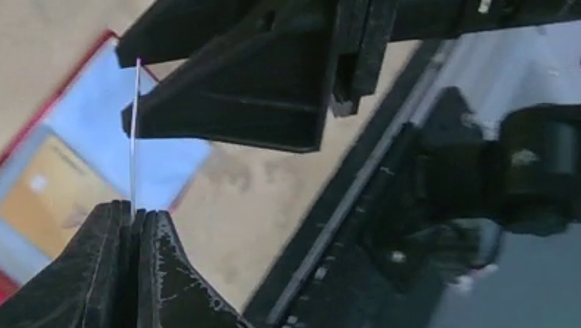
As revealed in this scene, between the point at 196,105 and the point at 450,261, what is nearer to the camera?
the point at 196,105

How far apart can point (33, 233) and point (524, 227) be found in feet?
1.16

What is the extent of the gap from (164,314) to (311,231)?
0.41 metres

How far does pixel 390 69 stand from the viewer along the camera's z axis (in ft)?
1.90

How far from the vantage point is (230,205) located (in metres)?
0.44

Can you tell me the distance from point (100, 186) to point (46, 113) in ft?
0.17

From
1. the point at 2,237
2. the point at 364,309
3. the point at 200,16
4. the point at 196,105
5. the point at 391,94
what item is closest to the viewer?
the point at 196,105

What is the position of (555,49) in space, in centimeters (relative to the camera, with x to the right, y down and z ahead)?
(29.3, -13.2, 77.9)

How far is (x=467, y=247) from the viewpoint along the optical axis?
0.59 metres

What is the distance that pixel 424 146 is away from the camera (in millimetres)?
579

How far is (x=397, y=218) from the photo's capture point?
0.54 meters

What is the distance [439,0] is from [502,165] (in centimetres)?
28.7

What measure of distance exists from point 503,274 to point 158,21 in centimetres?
50.3

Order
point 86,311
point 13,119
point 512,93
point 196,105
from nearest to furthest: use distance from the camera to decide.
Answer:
point 86,311, point 196,105, point 13,119, point 512,93

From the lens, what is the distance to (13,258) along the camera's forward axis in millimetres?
305

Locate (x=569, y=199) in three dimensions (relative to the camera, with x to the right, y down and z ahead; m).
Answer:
(0.183, 0.022, 0.472)

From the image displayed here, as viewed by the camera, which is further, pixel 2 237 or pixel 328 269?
pixel 328 269

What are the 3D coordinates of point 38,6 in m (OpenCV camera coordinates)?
(-0.144, -0.090, 0.341)

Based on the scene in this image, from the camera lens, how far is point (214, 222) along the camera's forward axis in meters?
0.42

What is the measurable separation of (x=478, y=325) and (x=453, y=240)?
0.334 ft

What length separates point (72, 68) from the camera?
355 mm

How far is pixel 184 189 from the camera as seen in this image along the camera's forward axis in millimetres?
405

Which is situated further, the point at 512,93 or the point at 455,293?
the point at 512,93
